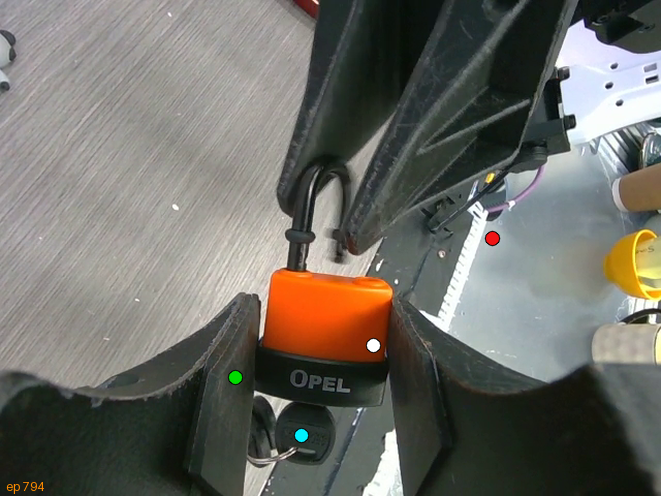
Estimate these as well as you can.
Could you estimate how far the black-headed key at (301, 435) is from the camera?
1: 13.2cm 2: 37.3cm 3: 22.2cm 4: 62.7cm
1

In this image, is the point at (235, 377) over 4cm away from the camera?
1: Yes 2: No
1

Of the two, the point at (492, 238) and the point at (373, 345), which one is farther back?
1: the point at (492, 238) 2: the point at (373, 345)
1

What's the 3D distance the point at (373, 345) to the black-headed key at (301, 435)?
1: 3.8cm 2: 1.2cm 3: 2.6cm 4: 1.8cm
1

